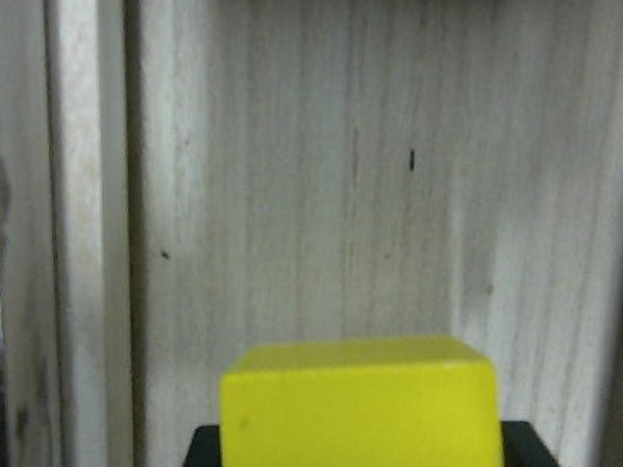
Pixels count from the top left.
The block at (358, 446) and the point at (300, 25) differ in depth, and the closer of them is the block at (358, 446).
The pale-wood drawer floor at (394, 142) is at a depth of 7.1 inches.
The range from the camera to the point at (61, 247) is 5.3 inches.
